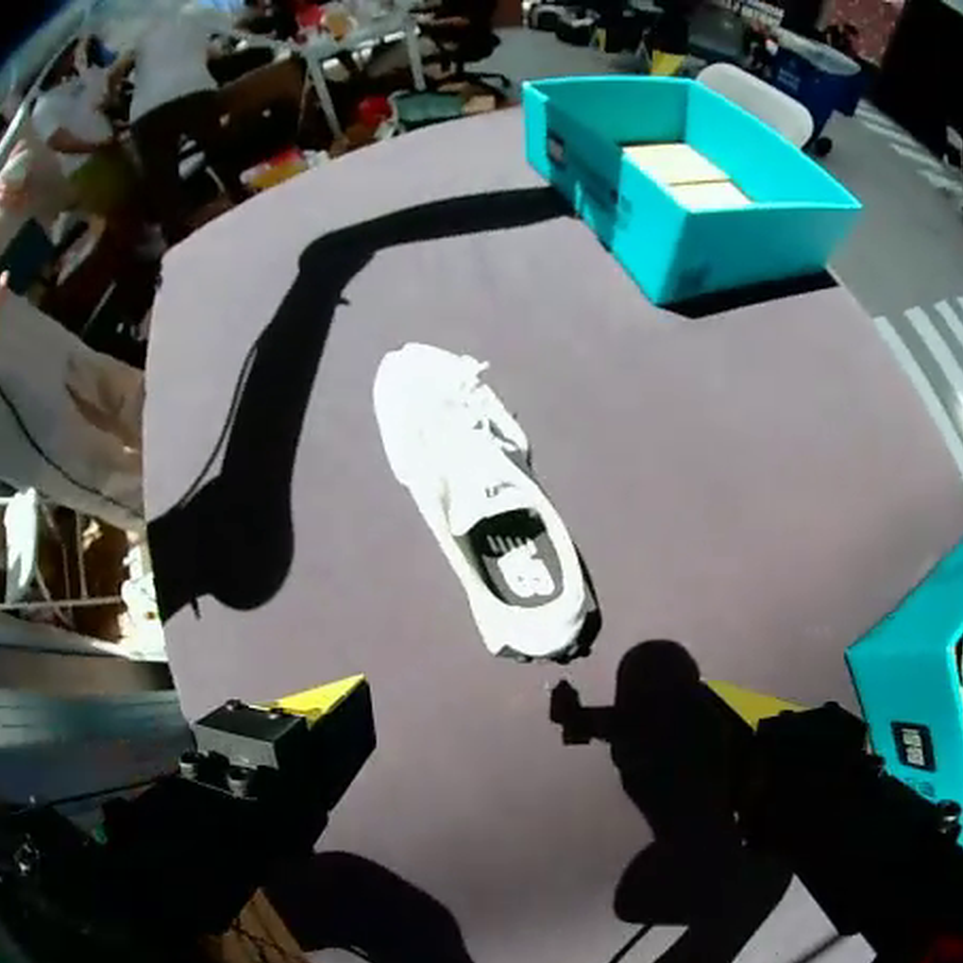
How much jaw opening does the shoe near column 472, row 500 require? Give it in centimeters.
Answer:
7.8 cm
